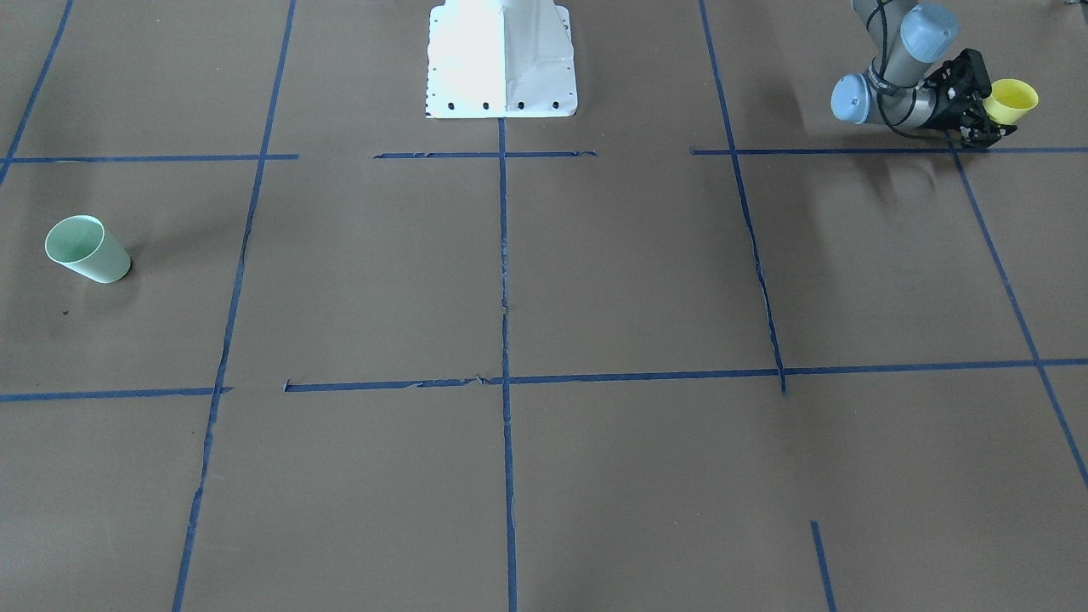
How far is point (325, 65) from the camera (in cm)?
106.5
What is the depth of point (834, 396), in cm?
84.6
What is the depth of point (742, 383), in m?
0.847
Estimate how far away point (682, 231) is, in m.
0.957
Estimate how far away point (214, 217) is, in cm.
92.3
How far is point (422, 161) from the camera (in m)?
0.985
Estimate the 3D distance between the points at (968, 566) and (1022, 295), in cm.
44.9
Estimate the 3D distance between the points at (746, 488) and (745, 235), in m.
0.402
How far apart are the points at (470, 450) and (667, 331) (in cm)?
33.7
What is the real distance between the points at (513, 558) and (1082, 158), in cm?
121.1
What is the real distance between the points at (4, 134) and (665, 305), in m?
1.114
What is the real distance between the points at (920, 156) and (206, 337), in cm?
120.1
